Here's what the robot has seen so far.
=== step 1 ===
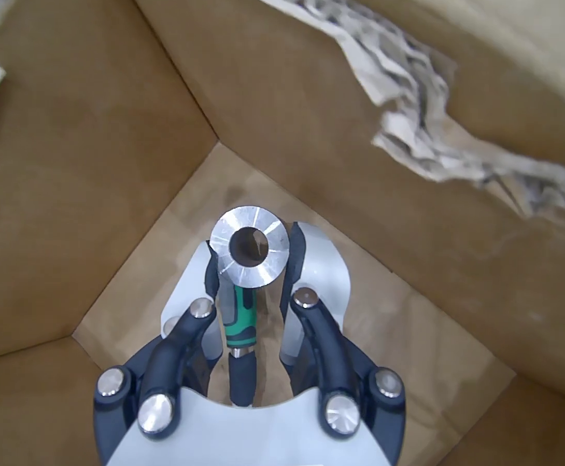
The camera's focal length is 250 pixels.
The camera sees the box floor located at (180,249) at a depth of 205 millimeters.
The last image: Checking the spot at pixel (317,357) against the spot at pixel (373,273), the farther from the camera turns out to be the spot at pixel (373,273).
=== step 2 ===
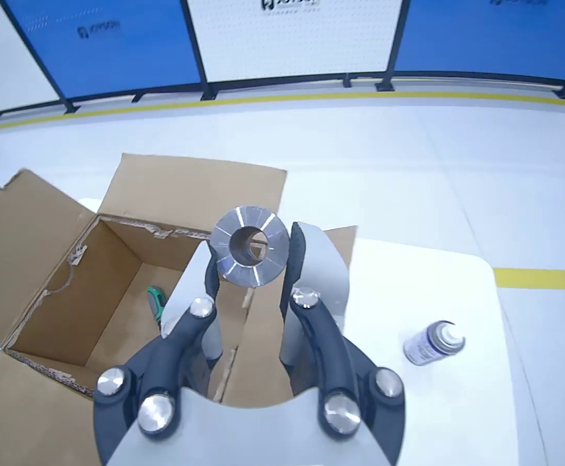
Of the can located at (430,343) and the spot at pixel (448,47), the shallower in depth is the can located at (430,343).
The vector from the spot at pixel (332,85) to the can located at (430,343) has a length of 2289 millimeters.
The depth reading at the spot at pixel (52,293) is 334 millimeters.
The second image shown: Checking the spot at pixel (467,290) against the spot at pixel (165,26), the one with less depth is the spot at pixel (467,290).
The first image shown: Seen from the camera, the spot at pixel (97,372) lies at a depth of 194 millimeters.
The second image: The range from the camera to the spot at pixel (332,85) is 2135 millimeters.
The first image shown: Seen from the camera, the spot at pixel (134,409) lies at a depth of 65 millimeters.
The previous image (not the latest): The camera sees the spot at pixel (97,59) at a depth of 97 millimeters.
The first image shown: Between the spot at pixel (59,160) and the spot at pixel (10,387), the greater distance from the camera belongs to the spot at pixel (10,387).
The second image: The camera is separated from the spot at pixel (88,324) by 399 millimeters.
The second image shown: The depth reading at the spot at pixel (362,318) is 439 millimeters.
